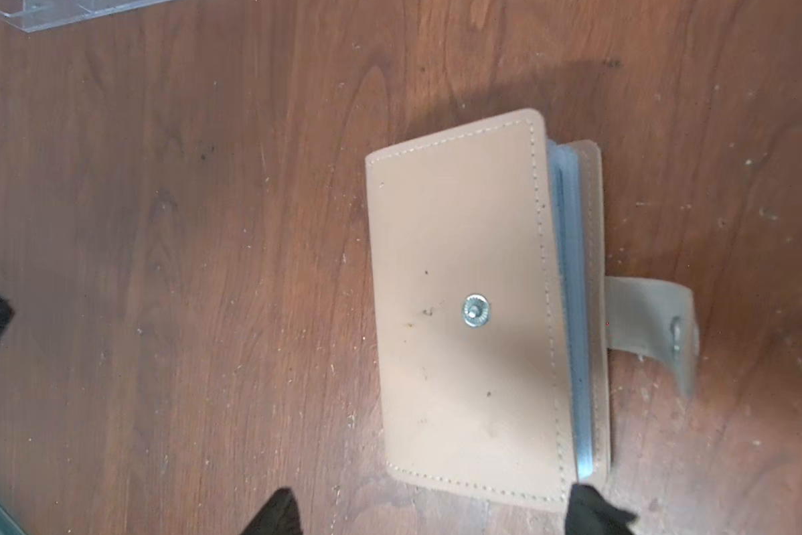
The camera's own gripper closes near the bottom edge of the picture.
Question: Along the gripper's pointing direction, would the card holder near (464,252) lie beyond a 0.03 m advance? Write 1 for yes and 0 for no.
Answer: 1

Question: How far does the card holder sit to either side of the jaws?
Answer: It's 0.007 m right.

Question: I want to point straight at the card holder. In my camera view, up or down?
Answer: Should be up.

